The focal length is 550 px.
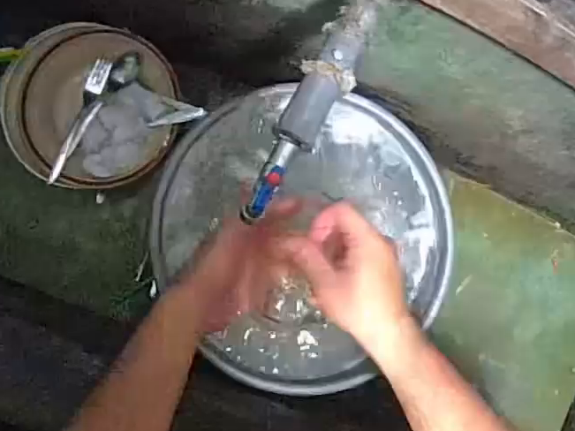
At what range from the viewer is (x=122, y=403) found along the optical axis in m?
0.389

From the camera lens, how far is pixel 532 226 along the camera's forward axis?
92.0 cm

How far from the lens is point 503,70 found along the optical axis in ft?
1.616

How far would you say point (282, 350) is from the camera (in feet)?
2.149

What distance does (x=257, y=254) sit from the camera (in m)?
0.539

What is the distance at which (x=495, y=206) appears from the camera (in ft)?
2.985

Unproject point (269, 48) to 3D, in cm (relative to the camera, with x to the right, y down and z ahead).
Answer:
(-2.1, -21.0, 66.0)

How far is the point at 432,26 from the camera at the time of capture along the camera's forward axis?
1.551 feet

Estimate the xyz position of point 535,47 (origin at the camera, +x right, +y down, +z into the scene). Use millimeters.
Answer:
(197, -137, 387)

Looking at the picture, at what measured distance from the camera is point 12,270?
763mm

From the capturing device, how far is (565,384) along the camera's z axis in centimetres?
93.0
